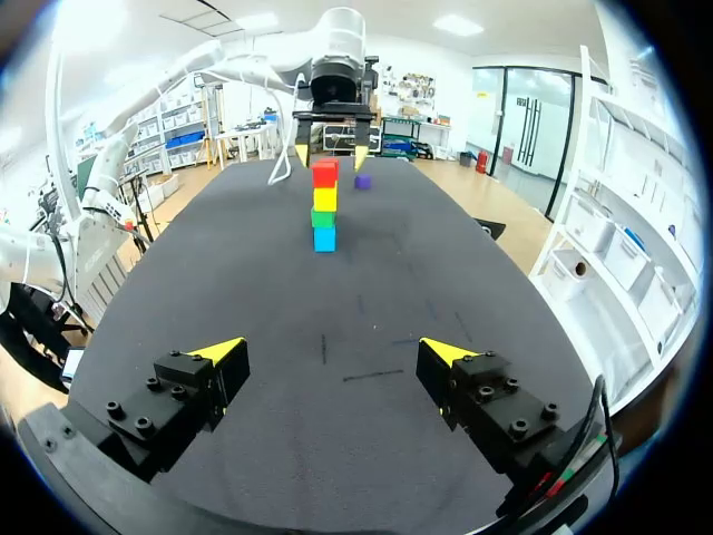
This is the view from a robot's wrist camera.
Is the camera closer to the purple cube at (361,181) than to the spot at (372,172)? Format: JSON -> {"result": true}
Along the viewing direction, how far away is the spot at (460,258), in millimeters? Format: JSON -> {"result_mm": 349}
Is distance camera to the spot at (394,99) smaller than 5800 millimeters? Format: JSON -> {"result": true}
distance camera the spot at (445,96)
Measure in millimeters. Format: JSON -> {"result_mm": 3693}
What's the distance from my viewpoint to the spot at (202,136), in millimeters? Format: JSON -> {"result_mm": 3487}
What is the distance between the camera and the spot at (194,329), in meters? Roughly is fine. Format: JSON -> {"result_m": 0.22}
